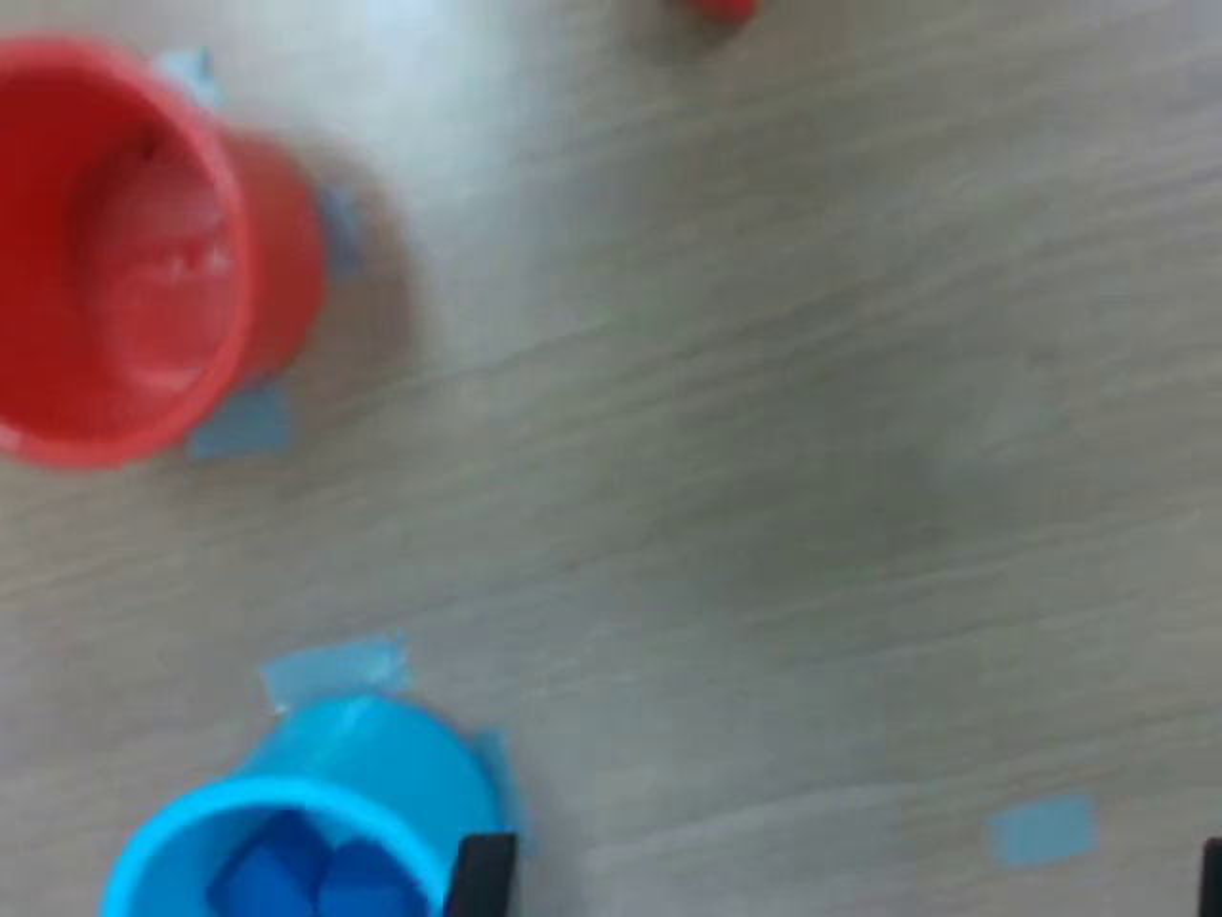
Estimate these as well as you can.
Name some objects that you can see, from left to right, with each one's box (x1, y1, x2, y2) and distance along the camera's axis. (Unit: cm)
red cup: [0, 38, 325, 468], 33.8 cm
blue cup: [101, 695, 506, 917], 31.7 cm
blue tape piece: [153, 48, 221, 111], 33.1 cm
blue tape piece: [187, 382, 292, 460], 35.1 cm
blue block: [206, 812, 330, 917], 34.6 cm
blue tape piece: [262, 634, 411, 713], 36.4 cm
blue tape piece: [315, 185, 365, 279], 33.6 cm
blue tape piece: [470, 730, 535, 854], 36.6 cm
blue tape piece: [989, 795, 1096, 869], 35.5 cm

